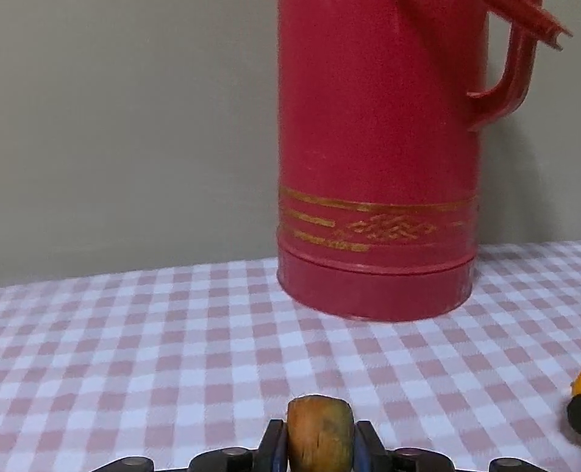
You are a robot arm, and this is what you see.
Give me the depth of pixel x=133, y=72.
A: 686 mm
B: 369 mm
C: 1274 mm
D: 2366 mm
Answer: B
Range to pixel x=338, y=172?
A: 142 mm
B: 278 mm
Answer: B
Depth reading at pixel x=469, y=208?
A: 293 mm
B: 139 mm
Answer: A
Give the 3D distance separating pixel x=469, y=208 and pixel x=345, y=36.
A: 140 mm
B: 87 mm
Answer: A
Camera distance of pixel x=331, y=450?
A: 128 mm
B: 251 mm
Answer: A
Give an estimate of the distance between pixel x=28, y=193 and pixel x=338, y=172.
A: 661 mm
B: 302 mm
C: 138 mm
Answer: B
